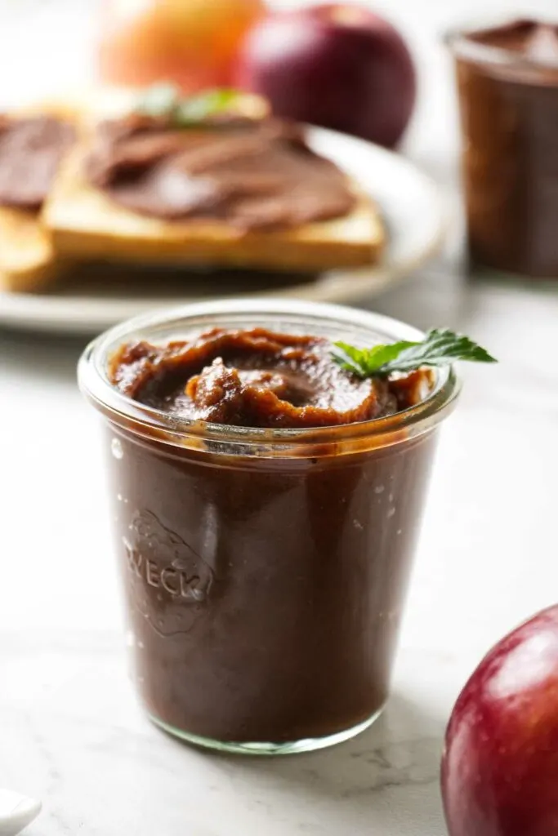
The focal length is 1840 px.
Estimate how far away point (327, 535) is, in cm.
41.7
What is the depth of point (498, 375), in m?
0.654
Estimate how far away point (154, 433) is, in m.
0.411
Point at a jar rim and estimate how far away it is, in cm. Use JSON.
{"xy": [255, 436], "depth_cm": 40.1}
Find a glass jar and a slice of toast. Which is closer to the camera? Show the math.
Glass jar: at (263, 544), depth ~ 41.4 cm
Slice of toast: at (201, 238), depth ~ 66.1 cm
Compare the depths: 41.4 < 66.1
Answer: glass jar
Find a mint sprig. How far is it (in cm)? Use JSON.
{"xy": [410, 354], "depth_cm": 43.8}
